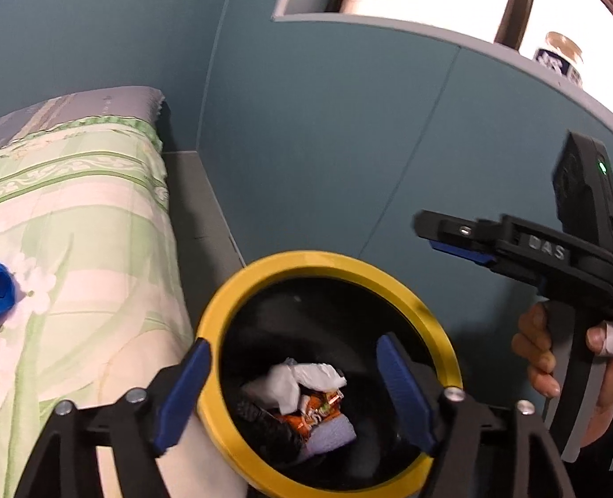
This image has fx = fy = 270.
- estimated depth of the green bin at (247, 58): no green bin in this image
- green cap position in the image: no green cap visible
